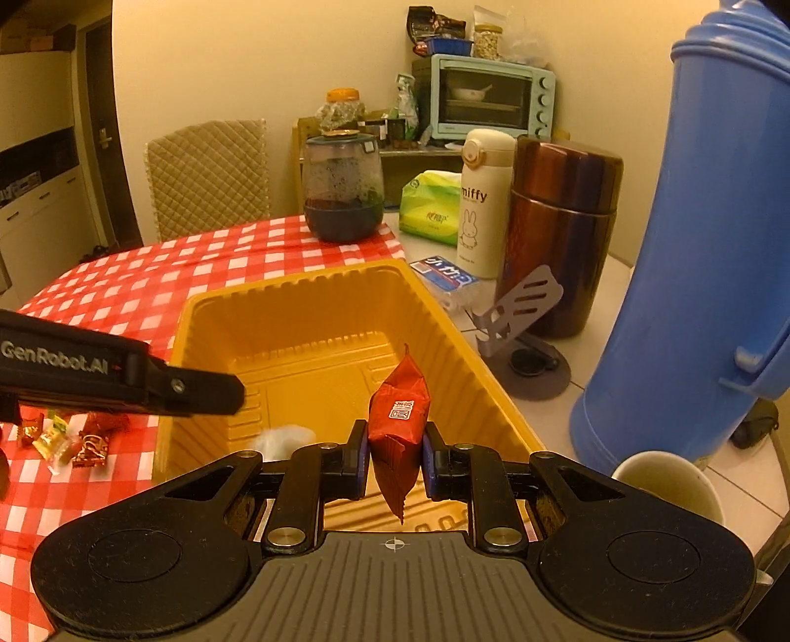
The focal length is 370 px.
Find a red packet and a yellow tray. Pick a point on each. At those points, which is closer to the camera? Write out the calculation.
Red packet: at (398, 430), depth ≈ 11.6 cm
Yellow tray: at (316, 284), depth ≈ 32.9 cm
Compare the depths: 11.6 < 32.9
Answer: red packet
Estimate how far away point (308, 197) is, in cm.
49.8
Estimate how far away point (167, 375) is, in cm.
11.2
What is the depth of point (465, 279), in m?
0.392
